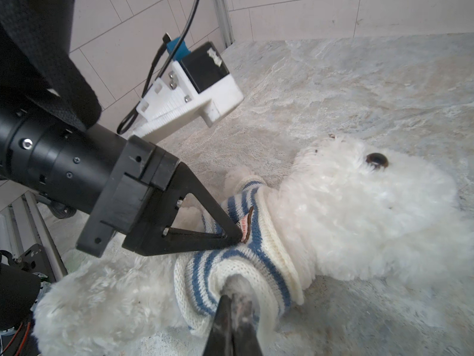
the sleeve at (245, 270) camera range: 0.128 m
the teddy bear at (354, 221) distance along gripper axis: 0.057 m
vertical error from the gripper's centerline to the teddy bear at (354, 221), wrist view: 0.004 m up
